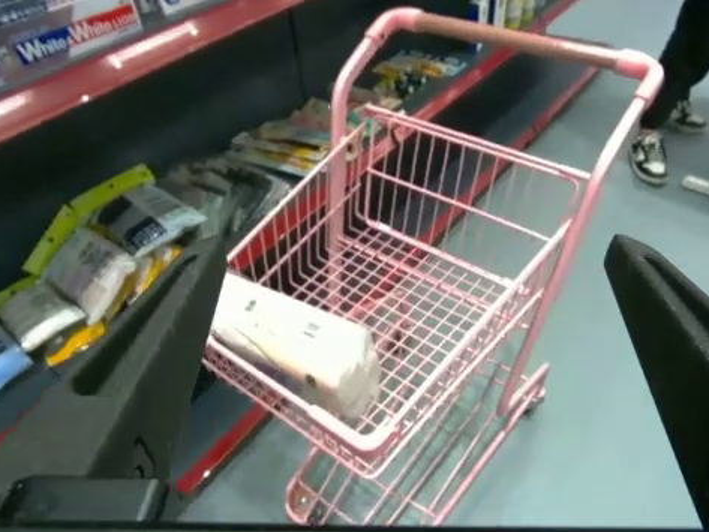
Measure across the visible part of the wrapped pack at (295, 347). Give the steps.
Physical span ≈ 7.7 cm
Endpoints: (285, 374), (312, 306)
Span in pixels = √((312 - 285)² + (374 - 306)²) = 73 px
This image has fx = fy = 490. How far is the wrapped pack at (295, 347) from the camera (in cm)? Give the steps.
Distance from the camera = focal length · physical span / span in pixels = 490 · 7.7 / 73 = 51.7 cm
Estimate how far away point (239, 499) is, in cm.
111.8
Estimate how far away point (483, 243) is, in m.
1.589
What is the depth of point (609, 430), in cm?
114.5
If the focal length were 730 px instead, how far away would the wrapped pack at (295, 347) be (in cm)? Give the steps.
Distance from the camera = focal length · physical span / span in pixels = 730 · 7.7 / 73 = 77.0 cm
